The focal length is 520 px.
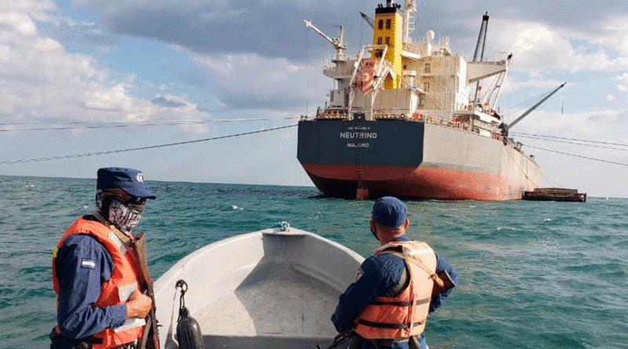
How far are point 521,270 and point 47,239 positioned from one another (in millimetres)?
10783

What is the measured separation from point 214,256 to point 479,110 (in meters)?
28.5

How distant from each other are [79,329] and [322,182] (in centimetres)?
2247

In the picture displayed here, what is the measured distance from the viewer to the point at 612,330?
645cm

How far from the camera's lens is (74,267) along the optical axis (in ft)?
7.24

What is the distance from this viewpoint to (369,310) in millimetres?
2678

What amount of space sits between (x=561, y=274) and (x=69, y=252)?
30.8 ft

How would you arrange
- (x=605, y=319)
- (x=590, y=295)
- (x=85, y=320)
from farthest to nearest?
(x=590, y=295) → (x=605, y=319) → (x=85, y=320)

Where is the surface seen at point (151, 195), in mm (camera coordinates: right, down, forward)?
(-824, 107, 2611)

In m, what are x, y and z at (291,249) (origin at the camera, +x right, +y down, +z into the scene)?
(-0.24, 0.80, 5.54)

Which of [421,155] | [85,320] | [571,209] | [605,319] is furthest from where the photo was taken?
[571,209]

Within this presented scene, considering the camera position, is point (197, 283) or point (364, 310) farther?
point (197, 283)

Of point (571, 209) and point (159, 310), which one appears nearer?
point (159, 310)

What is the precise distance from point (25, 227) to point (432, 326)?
526 inches

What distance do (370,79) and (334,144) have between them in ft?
13.1

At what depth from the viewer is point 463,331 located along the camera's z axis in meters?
6.12

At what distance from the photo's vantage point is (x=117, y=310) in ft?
7.75

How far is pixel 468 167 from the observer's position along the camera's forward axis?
26219 millimetres

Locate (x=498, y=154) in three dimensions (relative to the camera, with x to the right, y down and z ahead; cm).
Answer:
(1076, -115, 3016)

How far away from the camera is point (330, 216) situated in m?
17.4

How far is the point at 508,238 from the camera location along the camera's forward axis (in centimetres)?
1413

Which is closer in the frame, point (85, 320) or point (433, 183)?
point (85, 320)

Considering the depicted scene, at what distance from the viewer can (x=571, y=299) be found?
782 cm
